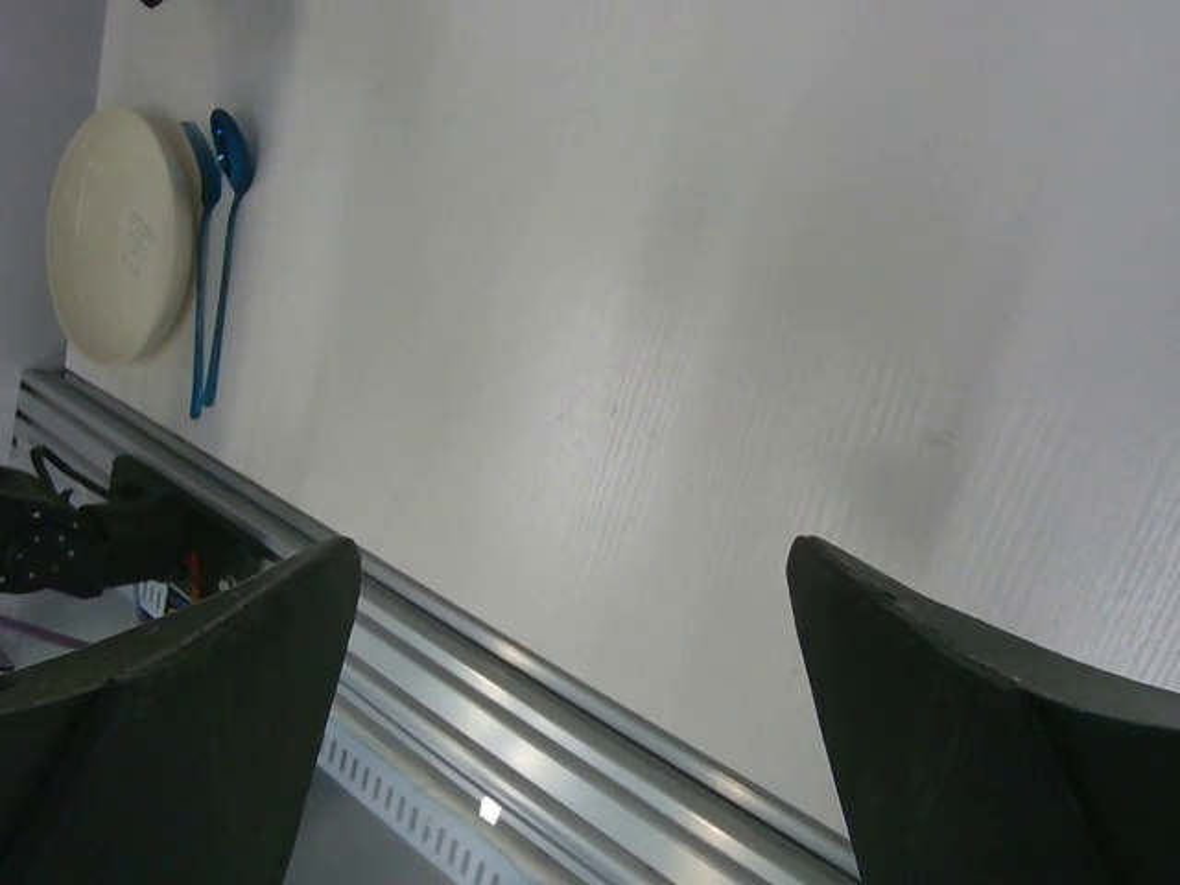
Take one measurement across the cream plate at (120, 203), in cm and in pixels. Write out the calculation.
Real size ≈ 19.9 cm
Opposite edges: (119, 109), (119, 362)
Apparent size = 362 − 109 = 253 px
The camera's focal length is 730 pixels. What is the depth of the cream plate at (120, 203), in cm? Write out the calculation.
Distance from the camera = focal length × real size / apparent size = 730 × 19.9 / 253 = 57.4 cm
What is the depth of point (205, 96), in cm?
52.5
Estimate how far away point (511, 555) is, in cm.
39.3
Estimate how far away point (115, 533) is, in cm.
49.5
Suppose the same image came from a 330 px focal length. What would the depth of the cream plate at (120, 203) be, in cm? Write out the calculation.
Distance from the camera = focal length × real size / apparent size = 330 × 19.9 / 253 = 26.0 cm
